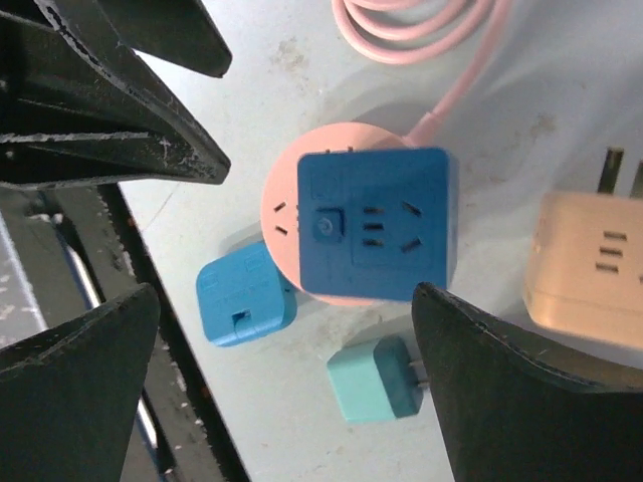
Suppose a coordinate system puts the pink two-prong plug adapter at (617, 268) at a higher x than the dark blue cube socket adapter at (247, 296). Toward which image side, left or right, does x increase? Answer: right
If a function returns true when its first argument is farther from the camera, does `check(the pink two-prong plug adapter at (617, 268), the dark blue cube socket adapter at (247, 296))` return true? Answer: no
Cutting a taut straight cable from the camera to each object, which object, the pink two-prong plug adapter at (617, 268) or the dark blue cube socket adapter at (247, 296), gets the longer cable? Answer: the dark blue cube socket adapter
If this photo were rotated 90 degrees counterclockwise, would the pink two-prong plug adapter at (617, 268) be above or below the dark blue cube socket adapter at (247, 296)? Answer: above
